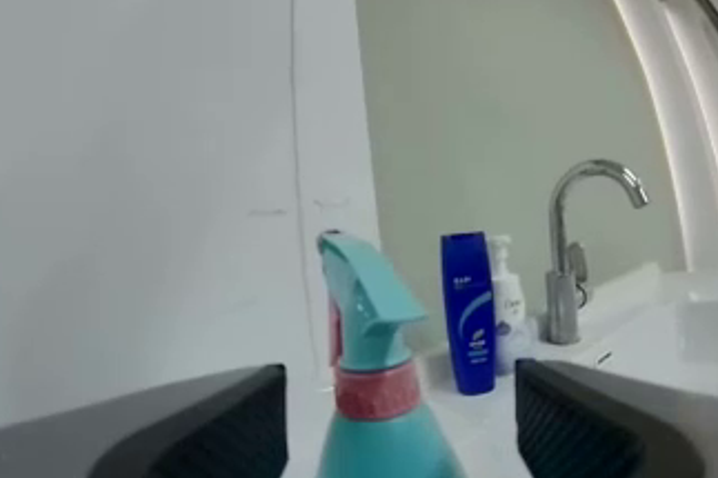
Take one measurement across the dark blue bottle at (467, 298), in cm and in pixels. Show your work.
Real size ≈ 17.4 cm
Endpoints: (463, 233), (475, 393)
Size in pixels = √((475 - 463)² + (393 - 233)²) = 160 px
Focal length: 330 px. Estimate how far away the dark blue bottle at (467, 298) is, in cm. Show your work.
Distance = focal length × real size / size in pixels = 330 × 17.4 / 160 = 35.9 cm
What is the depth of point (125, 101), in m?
0.289
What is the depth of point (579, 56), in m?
1.003
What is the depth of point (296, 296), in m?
0.338
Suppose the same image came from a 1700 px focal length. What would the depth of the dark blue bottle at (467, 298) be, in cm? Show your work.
Distance = focal length × real size / size in pixels = 1700 × 17.4 / 160 = 184.9 cm
